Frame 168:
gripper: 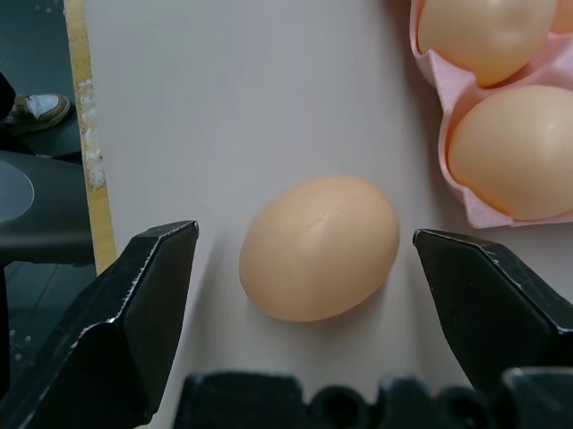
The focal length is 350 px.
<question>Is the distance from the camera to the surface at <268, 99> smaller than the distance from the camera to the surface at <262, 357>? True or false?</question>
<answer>false</answer>
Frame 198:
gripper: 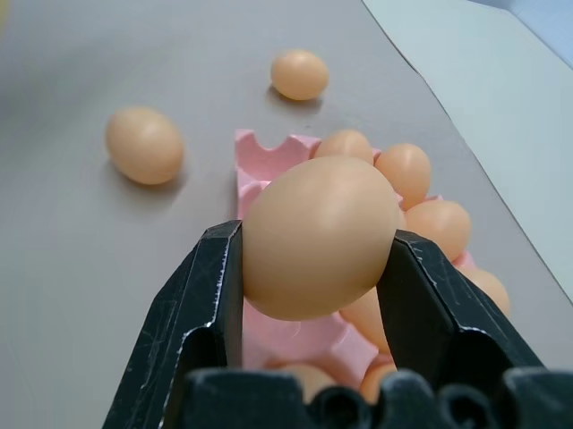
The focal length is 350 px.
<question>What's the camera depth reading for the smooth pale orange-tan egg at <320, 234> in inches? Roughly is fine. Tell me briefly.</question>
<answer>Roughly 3 inches.</answer>
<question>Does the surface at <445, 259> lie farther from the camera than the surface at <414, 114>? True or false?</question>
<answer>false</answer>
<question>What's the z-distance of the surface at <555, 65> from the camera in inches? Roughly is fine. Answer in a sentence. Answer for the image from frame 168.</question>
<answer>The camera is 4 inches from the surface at <555, 65>.</answer>
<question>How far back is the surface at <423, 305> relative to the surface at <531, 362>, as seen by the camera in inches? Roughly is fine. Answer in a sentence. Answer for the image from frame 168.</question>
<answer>It's 2 inches farther away.</answer>
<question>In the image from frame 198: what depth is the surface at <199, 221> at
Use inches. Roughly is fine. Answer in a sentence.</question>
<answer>It's 8 inches away.</answer>
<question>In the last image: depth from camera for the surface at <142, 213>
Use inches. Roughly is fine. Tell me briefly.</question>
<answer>Depth: 8 inches.</answer>
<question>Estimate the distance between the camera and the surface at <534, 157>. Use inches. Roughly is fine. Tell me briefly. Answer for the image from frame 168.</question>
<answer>Looks like 4 inches.</answer>
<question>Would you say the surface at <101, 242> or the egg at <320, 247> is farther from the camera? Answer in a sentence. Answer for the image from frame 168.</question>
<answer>The farther one is the surface at <101, 242>.</answer>
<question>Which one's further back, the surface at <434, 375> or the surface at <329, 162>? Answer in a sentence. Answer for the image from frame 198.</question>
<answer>The surface at <329, 162> is more distant.</answer>
